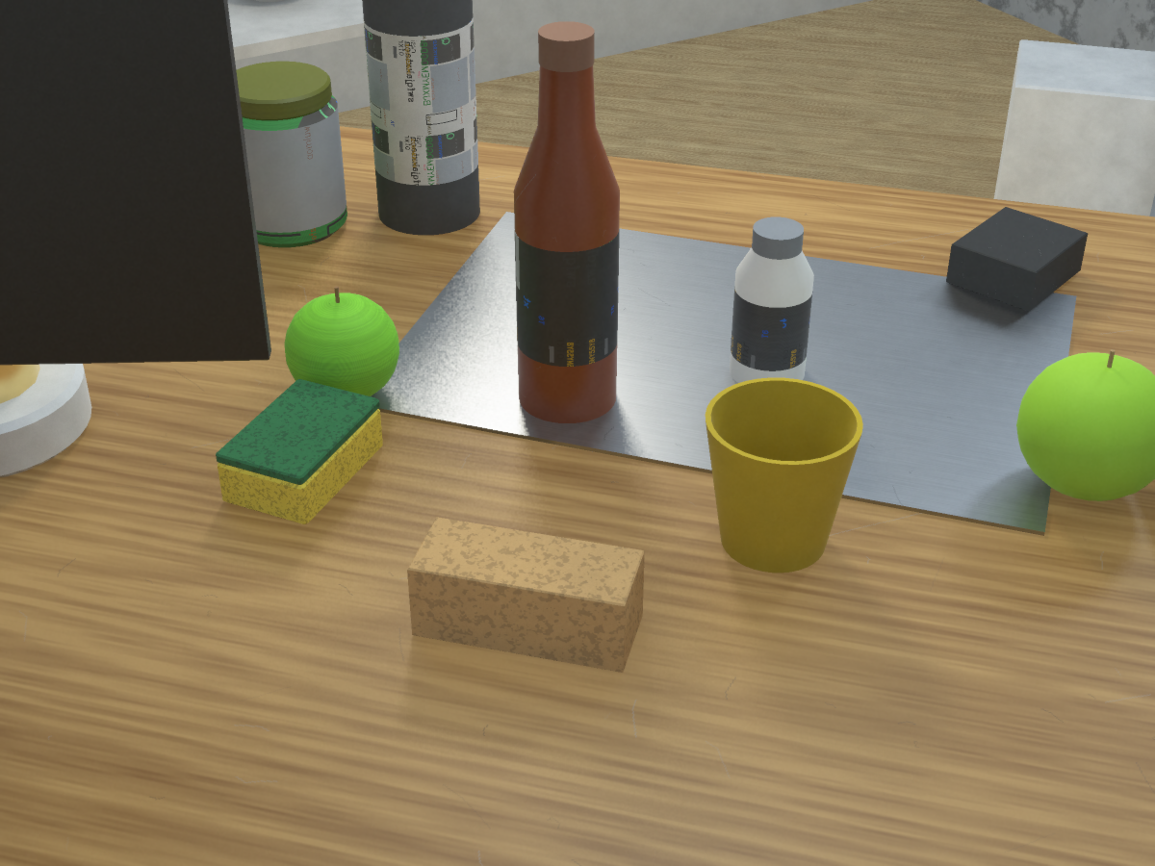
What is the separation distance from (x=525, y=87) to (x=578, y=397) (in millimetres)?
2705

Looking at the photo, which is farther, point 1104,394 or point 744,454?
point 1104,394

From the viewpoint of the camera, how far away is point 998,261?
3.458 feet

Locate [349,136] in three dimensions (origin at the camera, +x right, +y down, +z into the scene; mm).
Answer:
(-187, -245, 1301)

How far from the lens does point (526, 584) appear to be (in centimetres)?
75.6

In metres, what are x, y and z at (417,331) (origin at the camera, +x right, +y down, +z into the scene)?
(-0.105, -0.066, 1.034)

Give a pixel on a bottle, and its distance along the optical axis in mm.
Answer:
(772, 304), 940 mm

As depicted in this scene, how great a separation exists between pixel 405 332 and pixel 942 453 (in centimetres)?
35.5

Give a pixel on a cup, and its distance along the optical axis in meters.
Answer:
[776, 494], 0.793 meters

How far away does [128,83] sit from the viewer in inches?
26.11

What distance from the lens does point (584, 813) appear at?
0.694 m

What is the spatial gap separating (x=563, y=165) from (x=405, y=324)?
0.226 metres

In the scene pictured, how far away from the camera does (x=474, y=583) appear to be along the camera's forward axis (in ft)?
2.495

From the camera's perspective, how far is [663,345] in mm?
1019

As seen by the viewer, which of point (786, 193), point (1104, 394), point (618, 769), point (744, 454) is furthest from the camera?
point (786, 193)

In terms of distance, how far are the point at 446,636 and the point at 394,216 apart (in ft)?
1.496

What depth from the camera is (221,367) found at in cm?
100.2

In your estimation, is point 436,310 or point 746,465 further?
point 436,310

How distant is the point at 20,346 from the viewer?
28.84 inches
